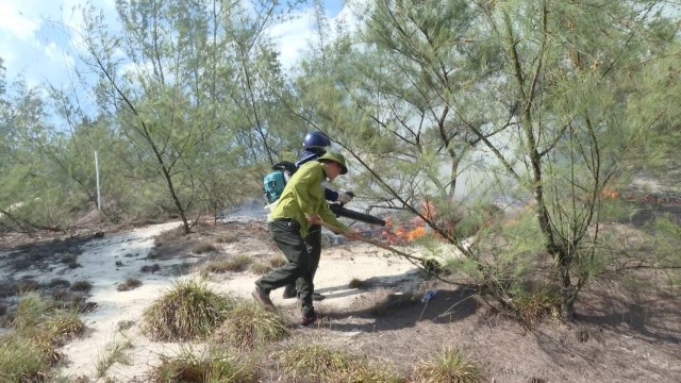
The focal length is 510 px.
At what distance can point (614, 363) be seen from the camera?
3912 millimetres

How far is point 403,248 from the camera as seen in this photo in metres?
4.88

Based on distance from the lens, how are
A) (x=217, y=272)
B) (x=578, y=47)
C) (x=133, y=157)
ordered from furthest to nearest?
(x=133, y=157) > (x=217, y=272) > (x=578, y=47)

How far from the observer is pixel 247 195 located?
33.3 feet

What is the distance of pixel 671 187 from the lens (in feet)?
13.7

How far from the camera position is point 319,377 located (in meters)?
3.67

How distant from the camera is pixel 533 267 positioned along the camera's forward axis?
442 centimetres

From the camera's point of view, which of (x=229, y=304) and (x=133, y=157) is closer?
(x=229, y=304)

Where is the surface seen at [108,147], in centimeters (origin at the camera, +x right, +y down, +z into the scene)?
(-500, -95, 1097)

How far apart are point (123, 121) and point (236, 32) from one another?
2.47m

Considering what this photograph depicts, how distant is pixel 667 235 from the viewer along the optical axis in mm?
3936

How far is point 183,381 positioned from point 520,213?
2806 millimetres

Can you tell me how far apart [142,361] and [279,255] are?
296 centimetres

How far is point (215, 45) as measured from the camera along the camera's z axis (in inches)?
377

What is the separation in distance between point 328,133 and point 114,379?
109 inches

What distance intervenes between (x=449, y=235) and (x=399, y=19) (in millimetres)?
2663

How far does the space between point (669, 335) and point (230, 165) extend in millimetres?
7228

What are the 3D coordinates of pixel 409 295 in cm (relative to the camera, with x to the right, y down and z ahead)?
(67, 101, 495)

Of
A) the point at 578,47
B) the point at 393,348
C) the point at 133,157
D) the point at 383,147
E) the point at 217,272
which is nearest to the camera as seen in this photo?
the point at 578,47

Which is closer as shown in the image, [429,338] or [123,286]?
[429,338]

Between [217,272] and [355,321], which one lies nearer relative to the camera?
[355,321]

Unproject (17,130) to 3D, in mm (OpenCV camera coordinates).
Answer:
(-7422, -1406, 11727)

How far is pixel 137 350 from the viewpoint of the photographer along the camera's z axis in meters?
4.04
